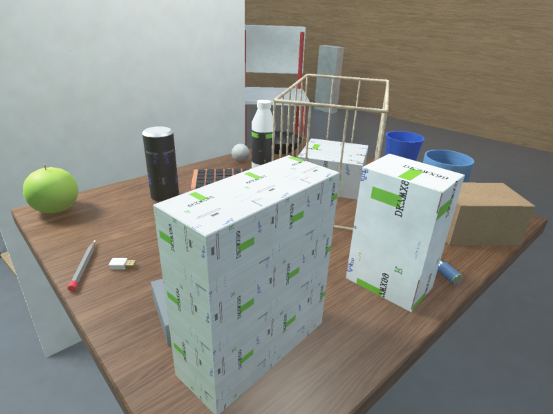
The can @ (161, 163) is farther from the camera than the pencil @ (81, 268) by 15.5 centimetres.
Looking through the camera, point (314, 225) is about 36.7 centimetres away.
Of point (46, 3) and the box @ (401, 228), the camera is closer to the box @ (401, 228).
A string stretched from the box @ (401, 228) to point (314, 225) would measure 13.9 centimetres.
From the lens, point (274, 42) is about 251.7 centimetres away.
